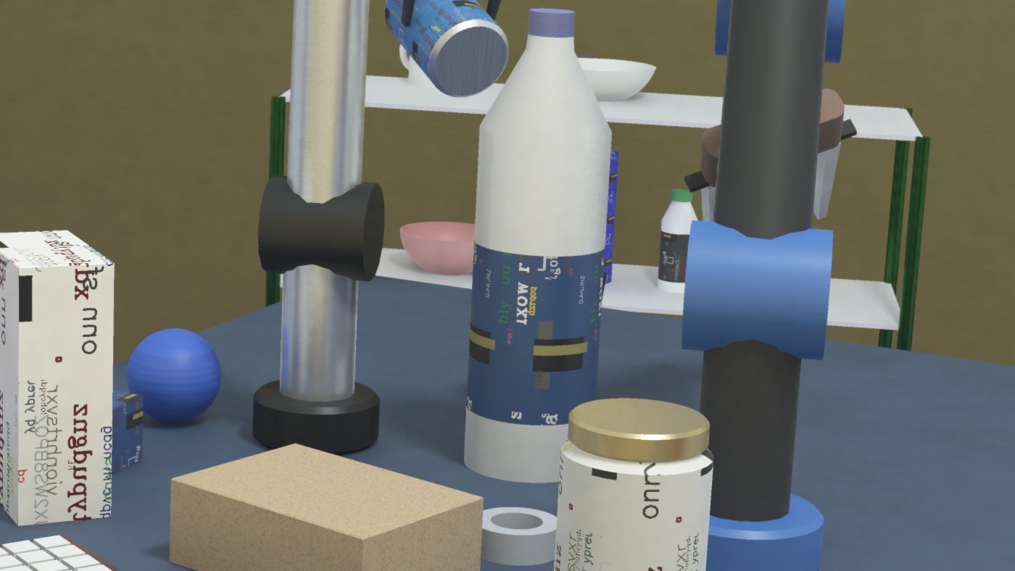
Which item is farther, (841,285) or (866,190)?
(866,190)

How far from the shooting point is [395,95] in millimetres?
3153

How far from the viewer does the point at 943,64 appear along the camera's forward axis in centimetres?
418.3

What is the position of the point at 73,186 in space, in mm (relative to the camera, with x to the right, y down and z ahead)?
(-844, -193, 4386)

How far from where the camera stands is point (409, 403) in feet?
5.536

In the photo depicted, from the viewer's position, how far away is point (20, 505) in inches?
53.75

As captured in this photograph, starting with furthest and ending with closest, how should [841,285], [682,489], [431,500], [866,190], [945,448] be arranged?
[866,190], [841,285], [945,448], [431,500], [682,489]

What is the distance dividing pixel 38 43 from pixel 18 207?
1.071 ft

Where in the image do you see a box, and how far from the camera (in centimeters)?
(320, 517), 125.2 centimeters

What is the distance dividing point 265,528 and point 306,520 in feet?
0.106

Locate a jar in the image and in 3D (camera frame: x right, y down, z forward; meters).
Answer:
[634, 488], at (0.065, 0.104, 1.157)

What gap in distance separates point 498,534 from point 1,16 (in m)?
3.207

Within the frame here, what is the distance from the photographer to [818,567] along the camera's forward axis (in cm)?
135.4

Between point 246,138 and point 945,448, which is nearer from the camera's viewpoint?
point 945,448

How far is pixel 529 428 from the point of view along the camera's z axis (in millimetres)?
1499

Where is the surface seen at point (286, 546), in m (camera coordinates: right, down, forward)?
(-0.124, 0.146, 1.258)

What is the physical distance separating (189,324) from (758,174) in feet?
10.489

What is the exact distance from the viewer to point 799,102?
4.382 ft

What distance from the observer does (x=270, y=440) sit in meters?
1.546
